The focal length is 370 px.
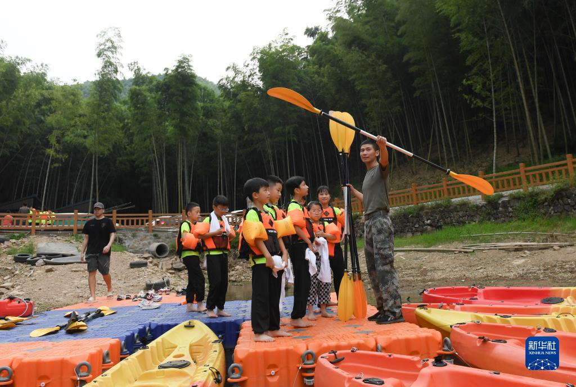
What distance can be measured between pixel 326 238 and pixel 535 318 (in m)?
1.98

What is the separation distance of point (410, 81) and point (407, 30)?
3.77 meters

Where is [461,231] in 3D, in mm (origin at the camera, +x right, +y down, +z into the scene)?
(4888, 1077, 10531)

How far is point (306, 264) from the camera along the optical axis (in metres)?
3.47

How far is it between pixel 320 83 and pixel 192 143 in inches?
319

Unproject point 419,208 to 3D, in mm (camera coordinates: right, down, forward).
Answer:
(4245, 473, 12086)

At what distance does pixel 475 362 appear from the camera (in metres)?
2.52

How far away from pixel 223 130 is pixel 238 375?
19.6m

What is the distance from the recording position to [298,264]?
3.47 m

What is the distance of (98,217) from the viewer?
571 centimetres

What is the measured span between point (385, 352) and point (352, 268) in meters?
1.12

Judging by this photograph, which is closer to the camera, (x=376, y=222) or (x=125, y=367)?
(x=125, y=367)

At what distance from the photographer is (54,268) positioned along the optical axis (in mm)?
10094

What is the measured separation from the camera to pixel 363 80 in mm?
15375

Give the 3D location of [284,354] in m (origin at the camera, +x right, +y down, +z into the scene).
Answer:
(-0.02, 1.08, 2.52)

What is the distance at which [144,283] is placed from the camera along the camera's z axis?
33.4ft

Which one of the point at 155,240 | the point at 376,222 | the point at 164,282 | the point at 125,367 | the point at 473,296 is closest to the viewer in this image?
the point at 125,367

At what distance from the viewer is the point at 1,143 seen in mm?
17406

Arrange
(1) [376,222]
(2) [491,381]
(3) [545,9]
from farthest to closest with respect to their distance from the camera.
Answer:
(3) [545,9] → (1) [376,222] → (2) [491,381]

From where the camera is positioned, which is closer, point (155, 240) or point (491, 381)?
point (491, 381)

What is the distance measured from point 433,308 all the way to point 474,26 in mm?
10938

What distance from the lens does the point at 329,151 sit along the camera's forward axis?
2092 cm

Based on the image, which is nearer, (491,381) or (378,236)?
(491,381)
